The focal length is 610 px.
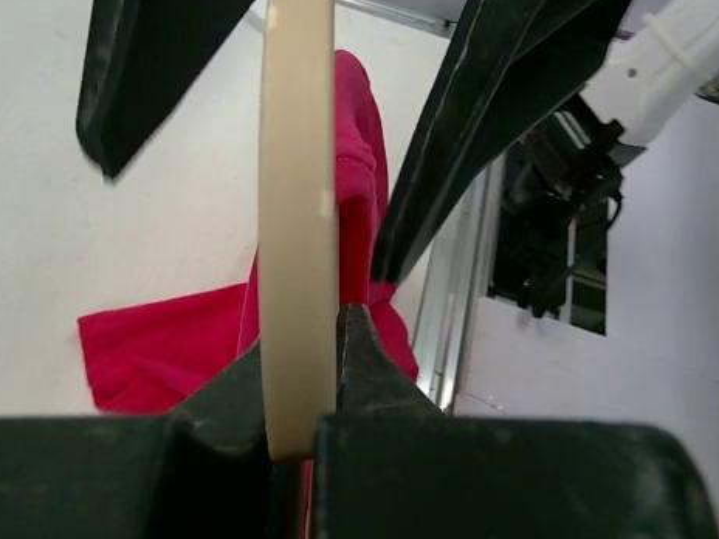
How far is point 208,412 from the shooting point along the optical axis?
0.081 metres

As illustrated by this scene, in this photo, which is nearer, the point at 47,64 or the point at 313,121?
the point at 313,121

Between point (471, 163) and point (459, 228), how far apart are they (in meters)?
0.470

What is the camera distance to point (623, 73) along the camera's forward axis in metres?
0.437

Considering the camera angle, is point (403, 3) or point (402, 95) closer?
point (402, 95)

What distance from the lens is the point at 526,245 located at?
1.855 ft

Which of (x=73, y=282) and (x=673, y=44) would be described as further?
(x=73, y=282)

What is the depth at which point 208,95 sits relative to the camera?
58.6cm

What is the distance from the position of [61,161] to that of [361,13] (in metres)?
0.367

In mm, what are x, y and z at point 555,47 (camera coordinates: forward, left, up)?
(128, -42, 47)

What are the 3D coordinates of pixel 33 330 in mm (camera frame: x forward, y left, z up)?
(450, 244, -46)

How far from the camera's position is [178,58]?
0.371 ft

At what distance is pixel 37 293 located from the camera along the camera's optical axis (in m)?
0.463

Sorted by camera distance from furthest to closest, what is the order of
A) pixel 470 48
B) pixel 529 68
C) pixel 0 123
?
pixel 0 123 > pixel 529 68 > pixel 470 48

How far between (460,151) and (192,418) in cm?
5.3

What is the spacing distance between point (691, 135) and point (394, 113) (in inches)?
14.01

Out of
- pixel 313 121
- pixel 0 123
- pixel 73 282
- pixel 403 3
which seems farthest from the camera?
pixel 403 3

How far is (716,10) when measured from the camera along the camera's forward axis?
15.39 inches

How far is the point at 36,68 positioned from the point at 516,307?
50.0 centimetres

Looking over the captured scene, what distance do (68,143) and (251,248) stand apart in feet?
0.632

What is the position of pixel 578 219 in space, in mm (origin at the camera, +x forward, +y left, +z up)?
(602, -217, 50)

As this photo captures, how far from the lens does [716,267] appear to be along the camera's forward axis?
0.612 metres

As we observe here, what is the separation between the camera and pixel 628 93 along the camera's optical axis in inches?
17.23
